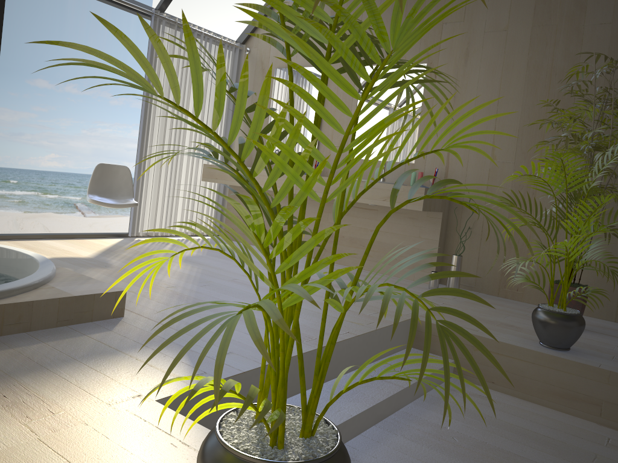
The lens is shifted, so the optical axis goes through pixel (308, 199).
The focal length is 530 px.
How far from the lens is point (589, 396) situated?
2561 millimetres

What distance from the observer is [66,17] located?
1382 centimetres

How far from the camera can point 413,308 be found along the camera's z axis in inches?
31.4

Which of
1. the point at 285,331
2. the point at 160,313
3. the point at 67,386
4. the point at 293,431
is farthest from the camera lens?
the point at 160,313

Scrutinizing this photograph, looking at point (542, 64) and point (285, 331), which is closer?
point (285, 331)

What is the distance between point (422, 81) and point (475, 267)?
345 cm

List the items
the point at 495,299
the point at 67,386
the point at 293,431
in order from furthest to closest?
1. the point at 495,299
2. the point at 67,386
3. the point at 293,431

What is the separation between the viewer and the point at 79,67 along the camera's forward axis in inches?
556

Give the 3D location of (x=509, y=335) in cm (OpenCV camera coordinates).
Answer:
(111, 76, 297)

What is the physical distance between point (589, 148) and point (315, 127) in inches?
115

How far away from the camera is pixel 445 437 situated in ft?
7.24

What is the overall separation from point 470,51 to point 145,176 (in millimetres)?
3062

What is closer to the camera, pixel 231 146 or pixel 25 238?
pixel 25 238

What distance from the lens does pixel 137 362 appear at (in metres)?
1.92

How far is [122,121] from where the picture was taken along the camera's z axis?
14871 mm

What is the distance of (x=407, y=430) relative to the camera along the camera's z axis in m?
2.23

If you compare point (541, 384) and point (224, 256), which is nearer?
point (541, 384)

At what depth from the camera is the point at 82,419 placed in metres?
1.47

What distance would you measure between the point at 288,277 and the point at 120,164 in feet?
49.1

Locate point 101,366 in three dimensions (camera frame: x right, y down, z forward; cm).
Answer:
(-72, 58, 185)

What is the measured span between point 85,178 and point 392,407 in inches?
543

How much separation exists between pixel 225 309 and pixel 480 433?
1351 mm

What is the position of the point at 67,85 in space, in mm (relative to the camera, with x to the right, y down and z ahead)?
(-6325, -2991, 13980)
